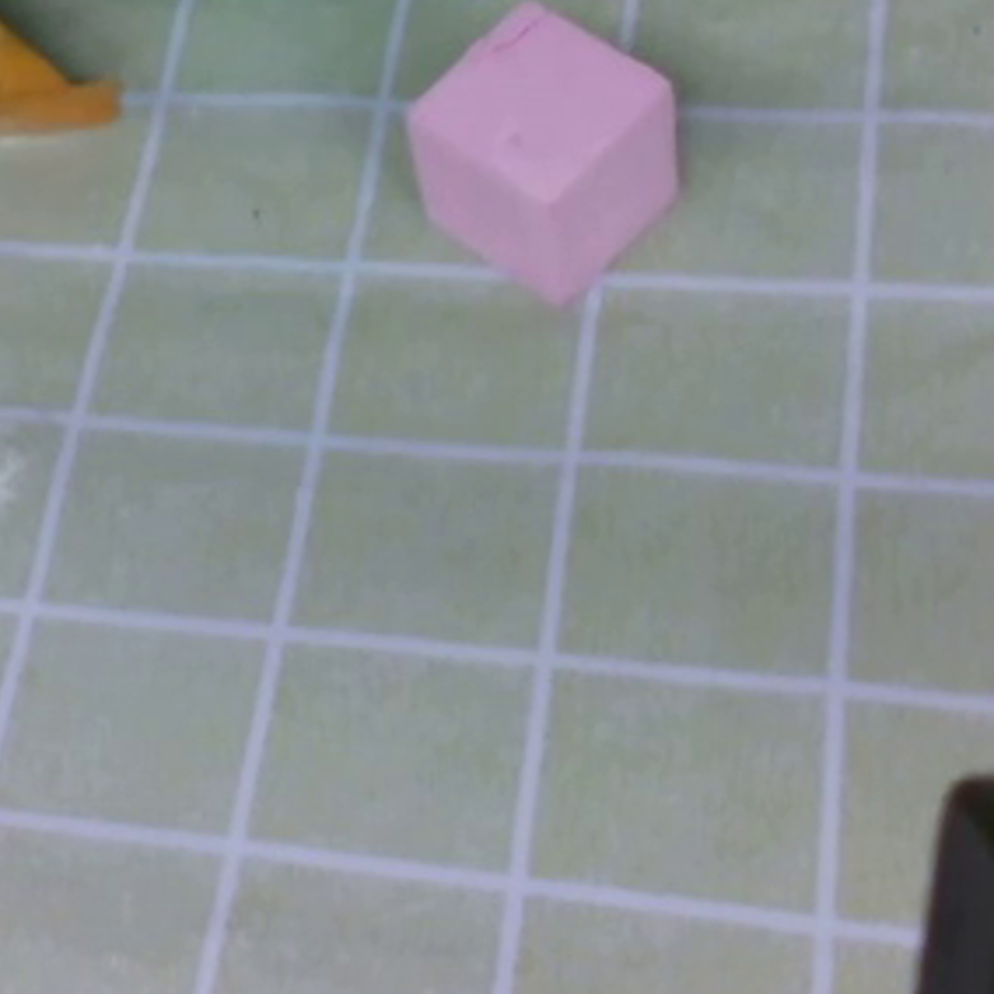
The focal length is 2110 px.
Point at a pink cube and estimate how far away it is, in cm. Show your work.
Pixel: (533, 148)
Opposite edges: (459, 240), (636, 56)
Span in pixels = sqrt((636 - 459)^2 + (240 - 56)^2) = 255 px
Actual span: about 4.9 cm
Depth = focal length * actual span / span in pixels = 2110 * 4.9 / 255 = 40.5 cm
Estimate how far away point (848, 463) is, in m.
0.37
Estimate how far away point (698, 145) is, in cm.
41.5
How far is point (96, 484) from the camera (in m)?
0.40
